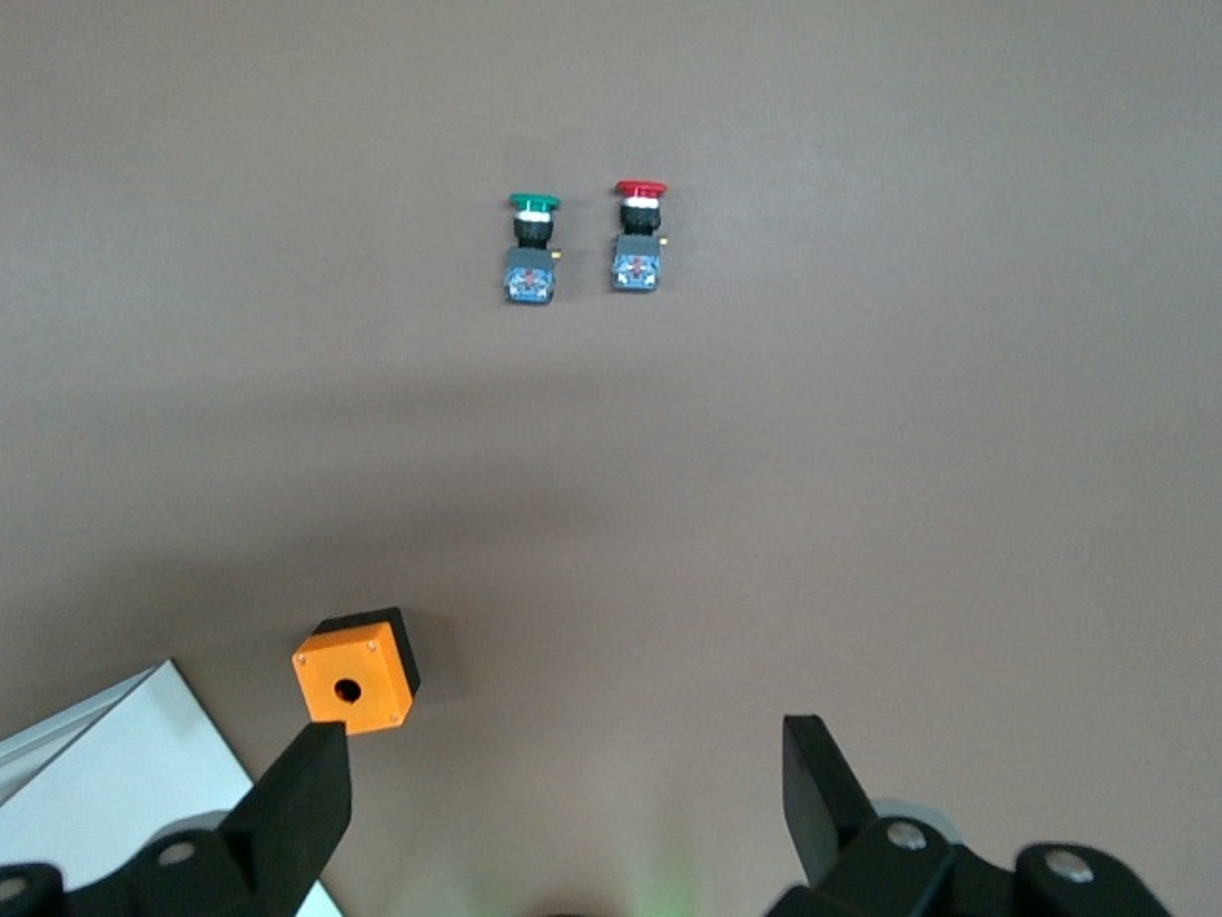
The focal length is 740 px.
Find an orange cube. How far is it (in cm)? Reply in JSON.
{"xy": [356, 671], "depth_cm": 58.7}
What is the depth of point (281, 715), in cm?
66.3
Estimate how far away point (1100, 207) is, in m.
0.565
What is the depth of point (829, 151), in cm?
55.5
